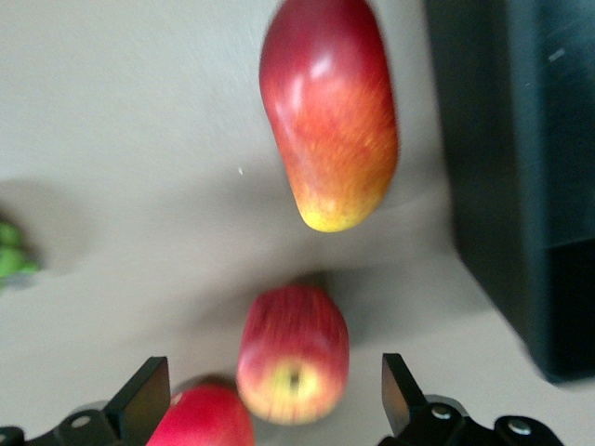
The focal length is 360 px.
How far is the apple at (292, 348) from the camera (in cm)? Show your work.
True span ≈ 7.5 cm
Edge pixels: (290, 424), (295, 284)
Span in pixels = √((295 - 290)² + (424 - 284)²) = 140 px
Depth = focal length × true span / span in pixels = 360 × 7.5 / 140 = 19.3 cm
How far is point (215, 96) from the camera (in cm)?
20.6
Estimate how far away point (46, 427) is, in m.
0.281
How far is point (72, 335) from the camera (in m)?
0.255
